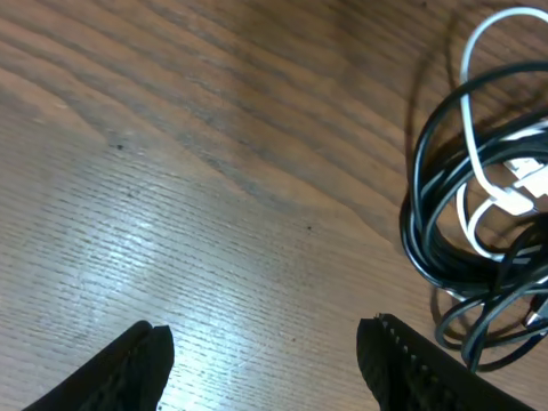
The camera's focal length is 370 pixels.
From this vantage point, how far off is the spot at (139,17)?
Answer:
The distance between the camera and the spot at (139,17) comes out to 16.3 cm.
Estimate how far from the lens the spot at (70,255) is.
Answer:
The spot at (70,255) lies at roughly 18.8 cm from the camera.
From this vantage point, how far off is the coil at (521,217)?
Answer:
The coil at (521,217) appears at a camera distance of 21.2 cm.
is the spot at (420,299) further away than 9.1 cm from cam
Answer:
Yes
